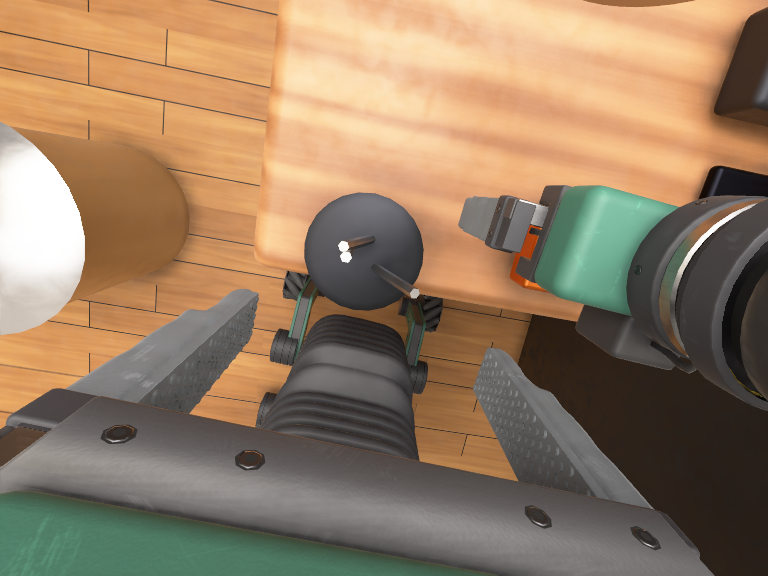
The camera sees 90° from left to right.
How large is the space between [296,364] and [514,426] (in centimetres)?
61.7

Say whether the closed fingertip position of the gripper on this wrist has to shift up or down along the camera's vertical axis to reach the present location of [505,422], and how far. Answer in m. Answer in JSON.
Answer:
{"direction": "down", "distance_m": 0.026}

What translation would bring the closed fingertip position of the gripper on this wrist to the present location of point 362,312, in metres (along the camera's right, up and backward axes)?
(-0.063, -0.053, -1.056)

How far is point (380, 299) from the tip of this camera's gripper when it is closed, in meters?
0.157

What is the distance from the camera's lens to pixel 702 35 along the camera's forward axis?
1.182ft

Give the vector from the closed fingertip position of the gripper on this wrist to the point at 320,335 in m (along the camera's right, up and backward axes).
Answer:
(-0.121, -0.069, -0.585)

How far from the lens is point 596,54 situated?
14.25 inches

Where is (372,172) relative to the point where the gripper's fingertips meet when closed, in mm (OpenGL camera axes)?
(-5, 143, -200)

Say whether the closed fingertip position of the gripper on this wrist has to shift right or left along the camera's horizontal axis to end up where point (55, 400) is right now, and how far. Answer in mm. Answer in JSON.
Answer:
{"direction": "left", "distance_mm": 59}

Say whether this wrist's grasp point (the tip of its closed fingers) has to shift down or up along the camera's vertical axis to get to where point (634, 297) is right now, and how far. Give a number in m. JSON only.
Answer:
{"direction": "up", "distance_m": 0.023}

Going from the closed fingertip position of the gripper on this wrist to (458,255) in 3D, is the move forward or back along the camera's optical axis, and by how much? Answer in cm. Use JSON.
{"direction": "forward", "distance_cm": 22.4}

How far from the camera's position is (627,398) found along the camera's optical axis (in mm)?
778

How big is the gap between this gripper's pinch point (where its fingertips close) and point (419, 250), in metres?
0.163

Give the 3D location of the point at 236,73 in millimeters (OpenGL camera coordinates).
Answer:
(-408, 593, -1055)

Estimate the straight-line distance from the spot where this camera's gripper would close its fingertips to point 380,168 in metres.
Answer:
0.247

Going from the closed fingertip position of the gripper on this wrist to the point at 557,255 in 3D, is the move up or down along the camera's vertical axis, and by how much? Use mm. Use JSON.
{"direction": "up", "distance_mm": 40}

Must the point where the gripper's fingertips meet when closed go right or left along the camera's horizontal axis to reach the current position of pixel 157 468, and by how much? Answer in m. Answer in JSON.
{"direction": "left", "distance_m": 0.027}

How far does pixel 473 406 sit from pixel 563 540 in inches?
53.47

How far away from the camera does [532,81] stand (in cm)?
36.6

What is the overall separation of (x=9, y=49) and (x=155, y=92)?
385 mm
